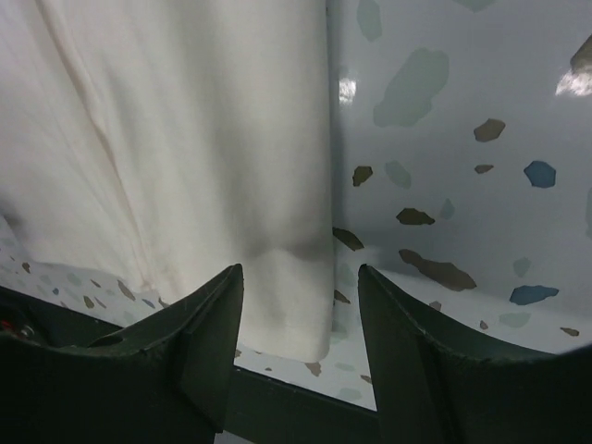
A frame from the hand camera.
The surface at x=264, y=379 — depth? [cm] 26.0 centimeters
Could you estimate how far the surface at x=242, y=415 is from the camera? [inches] 12.3 inches
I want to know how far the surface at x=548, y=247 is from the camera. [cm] 11.9 centimeters
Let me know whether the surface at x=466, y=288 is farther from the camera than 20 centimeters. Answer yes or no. No
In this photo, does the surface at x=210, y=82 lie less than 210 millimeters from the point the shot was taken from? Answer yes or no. Yes
